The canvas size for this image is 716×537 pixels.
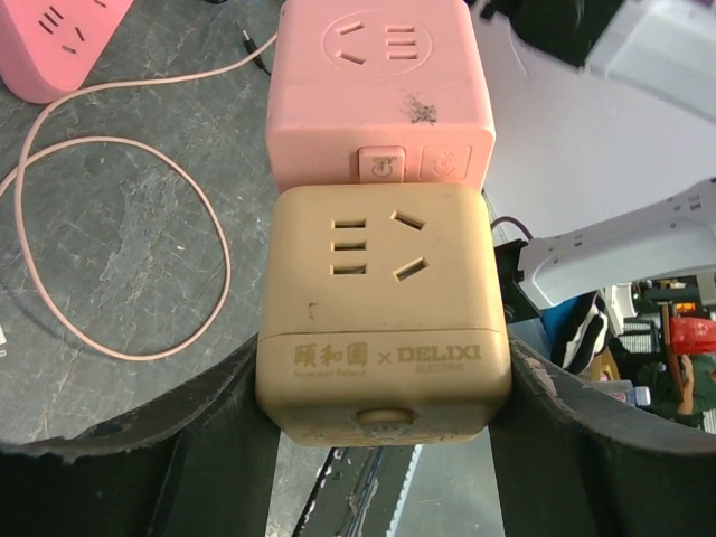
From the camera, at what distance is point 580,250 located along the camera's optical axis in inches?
17.93

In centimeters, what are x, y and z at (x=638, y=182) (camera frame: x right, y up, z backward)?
(43.0, 13.1, -71.0)

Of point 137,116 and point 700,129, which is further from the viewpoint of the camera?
point 700,129

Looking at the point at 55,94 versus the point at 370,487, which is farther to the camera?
the point at 370,487

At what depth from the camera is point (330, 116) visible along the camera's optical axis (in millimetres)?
121

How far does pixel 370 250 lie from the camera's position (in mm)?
114

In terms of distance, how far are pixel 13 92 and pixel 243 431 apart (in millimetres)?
287

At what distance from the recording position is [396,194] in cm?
12.1

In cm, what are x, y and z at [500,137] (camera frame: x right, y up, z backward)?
(22.7, 20.9, -75.4)

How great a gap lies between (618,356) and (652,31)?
3.438m

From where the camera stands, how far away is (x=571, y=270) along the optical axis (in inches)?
18.17

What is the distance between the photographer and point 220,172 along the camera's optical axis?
1.295ft

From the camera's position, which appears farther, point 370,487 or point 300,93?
point 370,487

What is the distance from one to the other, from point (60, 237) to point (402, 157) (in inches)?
10.02

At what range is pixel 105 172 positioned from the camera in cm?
32.2

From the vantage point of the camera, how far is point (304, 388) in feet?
0.327

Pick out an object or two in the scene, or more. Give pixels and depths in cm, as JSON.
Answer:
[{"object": "tan cube", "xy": [384, 302], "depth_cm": 10.7}, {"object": "pink cube socket", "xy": [380, 95], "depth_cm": 12.4}]

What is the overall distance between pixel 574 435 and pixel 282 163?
0.092 metres
